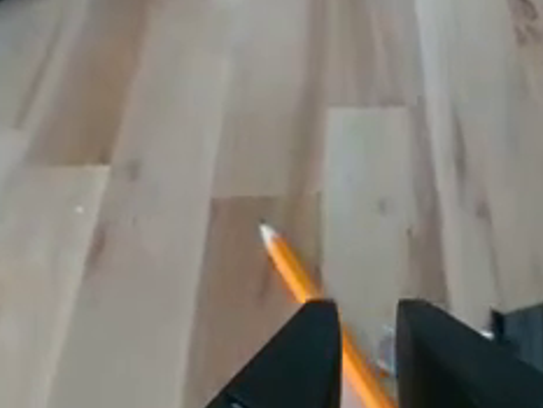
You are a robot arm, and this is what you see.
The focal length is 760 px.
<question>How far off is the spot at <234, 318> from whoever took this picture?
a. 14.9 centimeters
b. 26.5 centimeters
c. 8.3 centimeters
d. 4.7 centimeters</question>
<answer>b.</answer>
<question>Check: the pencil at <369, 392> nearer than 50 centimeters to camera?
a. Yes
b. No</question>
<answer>a.</answer>
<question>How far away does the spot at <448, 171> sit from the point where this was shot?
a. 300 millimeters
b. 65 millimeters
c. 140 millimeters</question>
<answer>a.</answer>
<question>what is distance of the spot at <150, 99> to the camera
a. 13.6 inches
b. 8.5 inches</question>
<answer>a.</answer>
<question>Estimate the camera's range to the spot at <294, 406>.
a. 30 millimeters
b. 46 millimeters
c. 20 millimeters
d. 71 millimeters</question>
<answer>d.</answer>
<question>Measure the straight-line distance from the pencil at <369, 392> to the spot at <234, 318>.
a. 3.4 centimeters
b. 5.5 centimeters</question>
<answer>b.</answer>
